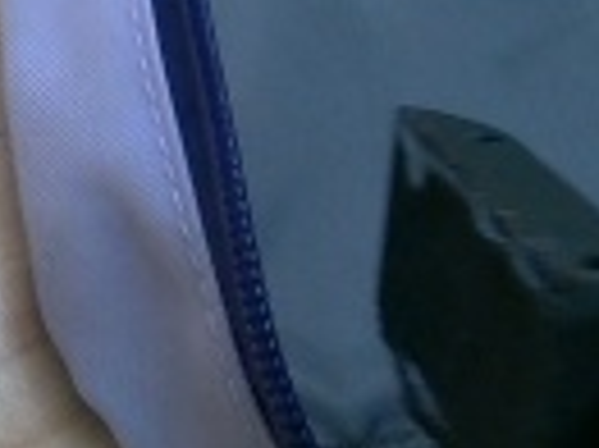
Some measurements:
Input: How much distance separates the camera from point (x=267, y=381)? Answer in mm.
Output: 99
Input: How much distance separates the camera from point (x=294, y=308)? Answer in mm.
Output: 139
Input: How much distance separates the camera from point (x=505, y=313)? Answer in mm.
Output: 86
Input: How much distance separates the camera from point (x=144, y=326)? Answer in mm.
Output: 113
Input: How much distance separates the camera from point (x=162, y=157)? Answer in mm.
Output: 110
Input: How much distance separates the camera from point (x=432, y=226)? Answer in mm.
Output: 99
